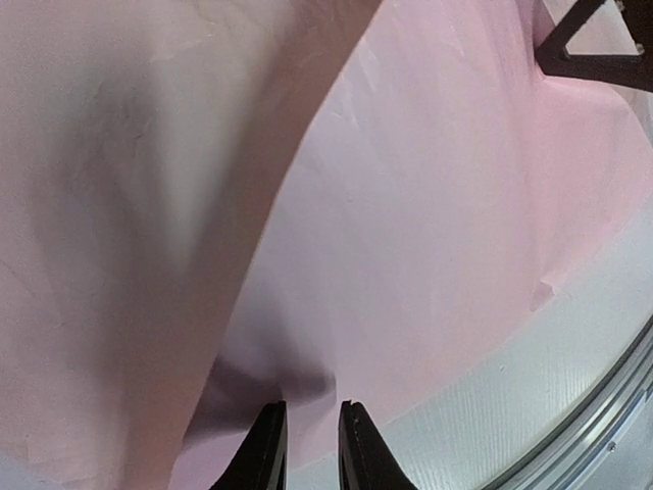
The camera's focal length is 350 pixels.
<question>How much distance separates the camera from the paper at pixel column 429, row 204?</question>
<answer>0.15 metres</answer>
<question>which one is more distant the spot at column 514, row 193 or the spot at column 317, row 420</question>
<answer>the spot at column 514, row 193</answer>
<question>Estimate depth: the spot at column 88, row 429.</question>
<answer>0.11 metres</answer>
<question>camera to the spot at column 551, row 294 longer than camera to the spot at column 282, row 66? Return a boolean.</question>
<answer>true</answer>
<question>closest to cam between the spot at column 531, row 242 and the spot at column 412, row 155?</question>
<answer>the spot at column 412, row 155</answer>
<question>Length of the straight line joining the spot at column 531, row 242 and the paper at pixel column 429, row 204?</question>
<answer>0.08 metres</answer>
